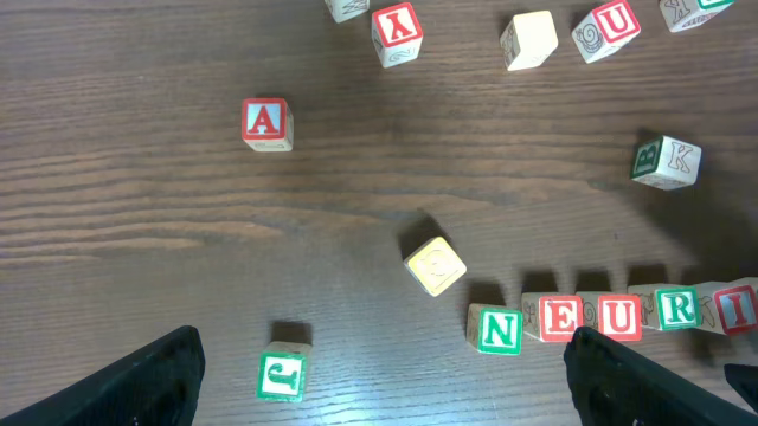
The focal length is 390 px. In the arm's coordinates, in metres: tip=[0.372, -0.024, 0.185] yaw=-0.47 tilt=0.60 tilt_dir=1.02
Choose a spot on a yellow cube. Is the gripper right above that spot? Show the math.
Yellow cube: at (435, 265)
Spot straight below the gripper: (364, 296)
Error right in the image ≈ 0.047 m
Error up in the image ≈ 0.023 m
Image right, in the arm's axes = (cos(yaw), sin(yaw)) = (cos(-0.47), sin(-0.47)) = (0.892, -0.453)
Image up, in the arm's axes = (-sin(yaw), cos(yaw)) = (0.453, 0.892)
Move = error right · image right + error up · image up = 0.047 · (0.892, -0.453) + 0.023 · (0.453, 0.892) = (0.052, -0.001) m
Goal = tip + move = (0.372, -0.024) + (0.052, -0.001) = (0.424, -0.025) m
Distance to move = √(0.052² + (-0.001)²) = 0.052 m
Lined up (within 0.02 m)? 0.052 ≥ 0.02, so no
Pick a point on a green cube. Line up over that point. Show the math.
Green cube: at (282, 372)
Spot straight below the gripper: (364, 296)
Error right in the image ≈ -0.052 m
Error up in the image ≈ -0.047 m
Image right, in the arm's axes = (cos(yaw), sin(yaw)) = (cos(-0.47), sin(-0.47)) = (0.892, -0.453)
Image up, in the arm's axes = (-sin(yaw), cos(yaw)) = (0.453, 0.892)
Move = error right · image right + error up · image up = -0.052 · (0.892, -0.453) + (-0.047) · (0.453, 0.892) = (-0.068, -0.018) m
Goal = tip + move = (0.372, -0.024) + (-0.068, -0.018) = (0.304, -0.042) m
Distance to move = √((-0.068)² + (-0.018)²) = 0.070 m
Lined up already (within 0.02 m)? 0.070 ≥ 0.02, so no
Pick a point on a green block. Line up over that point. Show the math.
Green block: at (678, 302)
Spot straight below the gripper: (364, 296)
Error right in the image ≈ 0.213 m
Error up in the image ≈ 0.000 m
Image right, in the arm's axes = (cos(yaw), sin(yaw)) = (cos(-0.47), sin(-0.47)) = (0.892, -0.453)
Image up, in the arm's axes = (-sin(yaw), cos(yaw)) = (0.453, 0.892)
Move = error right · image right + error up · image up = 0.213 · (0.892, -0.453) + 0.000 · (0.453, 0.892) = (0.190, -0.096) m
Goal = tip + move = (0.372, -0.024) + (0.190, -0.096) = (0.562, -0.120) m
Distance to move = √(0.190² + (-0.096)²) = 0.213 m
Lined up already (within 0.02 m)? 0.213 ≥ 0.02, so no
